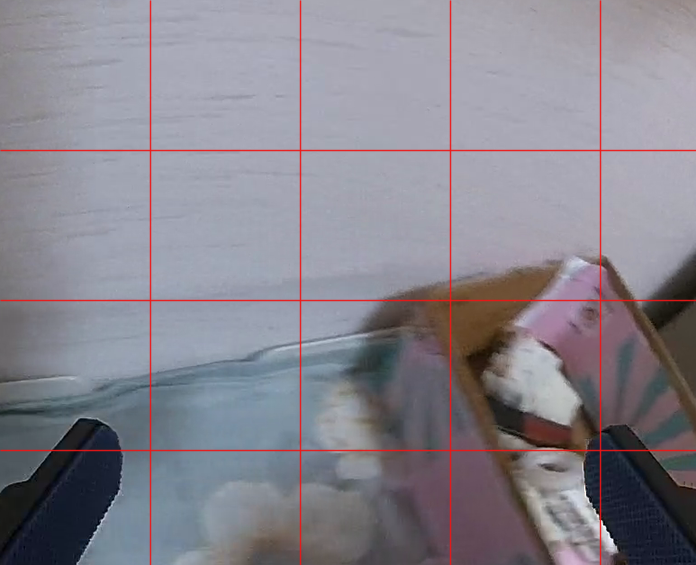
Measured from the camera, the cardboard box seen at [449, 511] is 32.8 centimeters away.
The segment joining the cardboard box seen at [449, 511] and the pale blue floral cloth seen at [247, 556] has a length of 14.0 centimeters.
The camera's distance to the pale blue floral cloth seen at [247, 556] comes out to 33.8 centimeters.
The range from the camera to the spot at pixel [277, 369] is 38.7 centimeters.
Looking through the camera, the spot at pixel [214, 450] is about 37.0 centimeters away.
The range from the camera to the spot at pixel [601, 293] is 41.0 centimeters.
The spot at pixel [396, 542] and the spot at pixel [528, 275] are 22.0 centimeters apart.
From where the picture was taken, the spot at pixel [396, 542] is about 36.0 centimeters away.
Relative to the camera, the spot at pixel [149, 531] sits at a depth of 32.9 centimeters.
